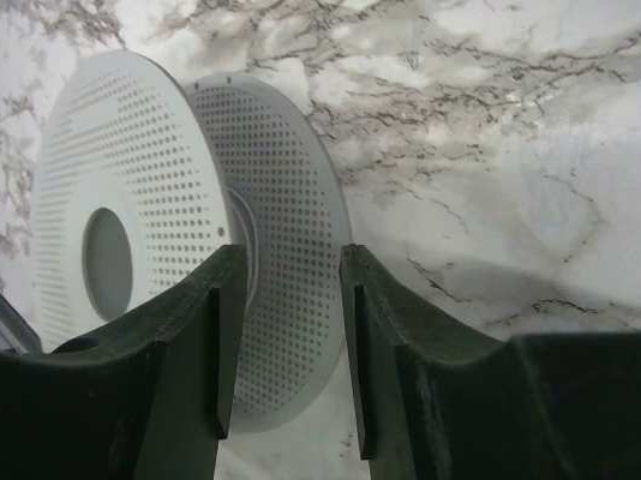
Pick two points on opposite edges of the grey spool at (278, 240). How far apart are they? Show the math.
Physical span ≈ 16.5 cm
Endpoints: (256, 81), (303, 408)
Apparent span = √((303 - 256)² + (408 - 81)²) = 330 px
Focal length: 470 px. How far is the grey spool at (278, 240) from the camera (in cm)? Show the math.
Depth = focal length × physical span / apparent span = 470 × 16.5 / 330 = 23.5 cm
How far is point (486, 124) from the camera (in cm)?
16.6
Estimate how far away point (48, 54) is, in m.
0.439
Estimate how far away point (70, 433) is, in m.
0.051
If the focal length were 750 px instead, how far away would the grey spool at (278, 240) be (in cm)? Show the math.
Depth = focal length × physical span / apparent span = 750 × 16.5 / 330 = 37.5 cm
